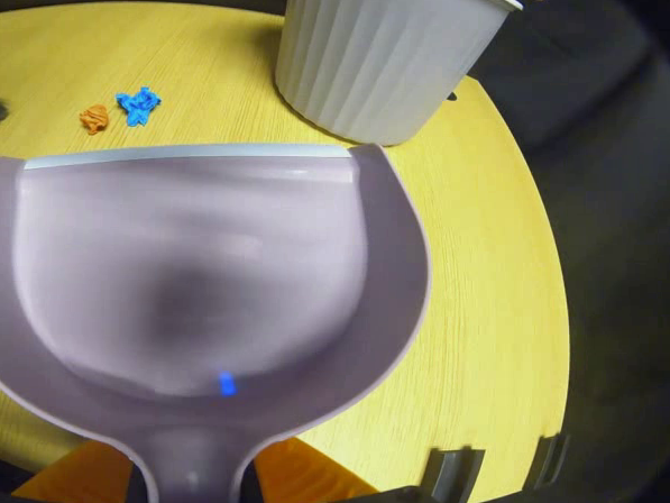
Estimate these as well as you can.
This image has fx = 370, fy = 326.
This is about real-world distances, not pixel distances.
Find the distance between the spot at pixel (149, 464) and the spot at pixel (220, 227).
12.6 centimeters
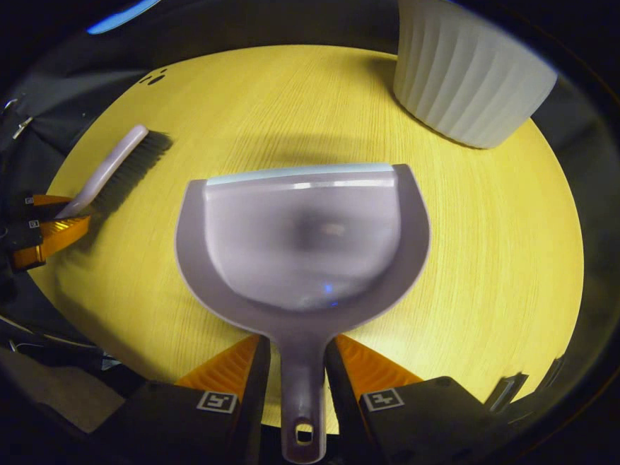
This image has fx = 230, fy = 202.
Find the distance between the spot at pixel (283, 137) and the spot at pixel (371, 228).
17.8 centimeters
